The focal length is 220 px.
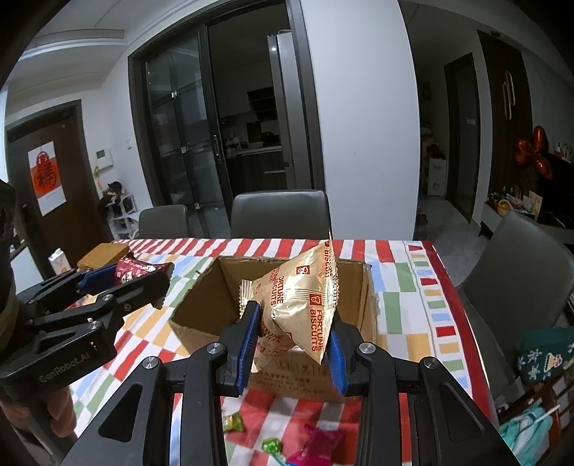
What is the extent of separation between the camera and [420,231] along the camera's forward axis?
6.704 ft

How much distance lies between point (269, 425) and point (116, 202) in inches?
87.91

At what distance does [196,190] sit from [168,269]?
5.955 feet

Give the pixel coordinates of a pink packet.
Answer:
[316, 441]

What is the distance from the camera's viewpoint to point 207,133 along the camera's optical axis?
1.44 m

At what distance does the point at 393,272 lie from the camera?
1.583ft

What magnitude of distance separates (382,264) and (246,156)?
337.1cm

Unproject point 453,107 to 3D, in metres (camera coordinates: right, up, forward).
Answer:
(2.350, 2.024, 2.042)

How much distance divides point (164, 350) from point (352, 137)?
129.5 centimetres

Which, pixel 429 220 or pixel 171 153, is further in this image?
pixel 429 220

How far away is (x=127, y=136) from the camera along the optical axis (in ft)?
4.75

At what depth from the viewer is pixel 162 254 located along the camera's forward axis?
70.8 cm

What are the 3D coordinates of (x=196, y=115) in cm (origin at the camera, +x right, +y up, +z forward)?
(-72.5, 101.3, 137.1)

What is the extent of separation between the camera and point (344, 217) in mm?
1410

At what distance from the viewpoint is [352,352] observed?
7.7 centimetres

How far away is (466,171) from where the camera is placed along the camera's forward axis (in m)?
2.18

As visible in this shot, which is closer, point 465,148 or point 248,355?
point 248,355

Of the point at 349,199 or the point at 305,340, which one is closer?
the point at 305,340
